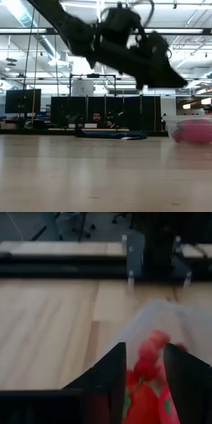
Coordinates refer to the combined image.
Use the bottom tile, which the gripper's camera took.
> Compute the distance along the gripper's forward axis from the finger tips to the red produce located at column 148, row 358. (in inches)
Around 3 in.
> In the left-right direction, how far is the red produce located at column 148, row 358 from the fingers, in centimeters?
1 cm to the right.
